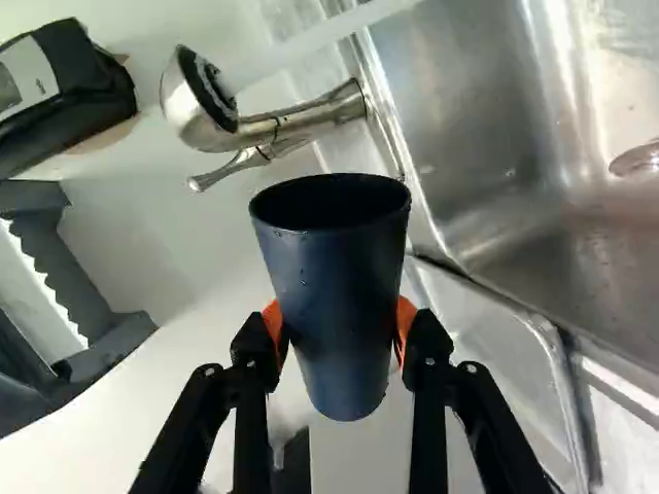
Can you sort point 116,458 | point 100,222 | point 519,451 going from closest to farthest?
point 519,451, point 100,222, point 116,458

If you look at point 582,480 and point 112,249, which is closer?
point 582,480

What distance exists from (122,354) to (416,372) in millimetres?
477

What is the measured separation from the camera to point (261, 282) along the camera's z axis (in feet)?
1.626

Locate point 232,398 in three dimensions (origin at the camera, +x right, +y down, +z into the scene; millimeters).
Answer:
(-49, 65, 114)

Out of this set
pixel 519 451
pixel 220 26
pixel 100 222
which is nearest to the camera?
pixel 519 451

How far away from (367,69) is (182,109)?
0.259 metres

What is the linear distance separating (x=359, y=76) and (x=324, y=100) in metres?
0.057

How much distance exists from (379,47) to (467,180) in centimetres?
19.5

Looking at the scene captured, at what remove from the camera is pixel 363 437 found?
408 millimetres

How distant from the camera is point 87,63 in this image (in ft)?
1.005

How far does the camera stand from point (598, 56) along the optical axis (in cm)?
23.2

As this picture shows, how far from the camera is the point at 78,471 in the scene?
0.515m

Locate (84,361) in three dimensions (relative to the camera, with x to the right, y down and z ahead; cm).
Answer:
(-34.1, 14.0, 32.4)

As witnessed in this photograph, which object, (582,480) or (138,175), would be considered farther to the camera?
(138,175)

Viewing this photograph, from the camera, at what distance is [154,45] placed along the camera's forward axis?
0.381 metres

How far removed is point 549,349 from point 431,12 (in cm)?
36.8

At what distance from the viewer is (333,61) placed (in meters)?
0.391

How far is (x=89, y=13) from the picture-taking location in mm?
353

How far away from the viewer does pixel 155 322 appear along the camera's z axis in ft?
1.594

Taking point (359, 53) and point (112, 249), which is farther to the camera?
point (112, 249)

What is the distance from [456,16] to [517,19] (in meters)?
0.069

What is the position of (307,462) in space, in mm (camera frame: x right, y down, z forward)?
(-53, 355, 423)
